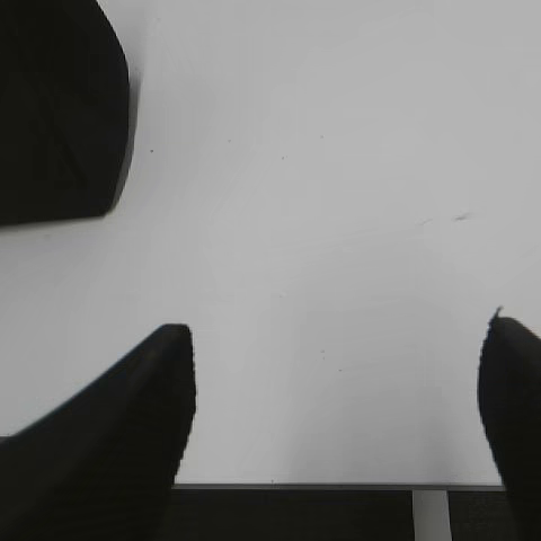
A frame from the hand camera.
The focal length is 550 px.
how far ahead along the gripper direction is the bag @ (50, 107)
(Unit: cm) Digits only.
23.5
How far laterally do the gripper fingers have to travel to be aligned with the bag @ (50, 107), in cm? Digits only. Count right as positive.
-16.4
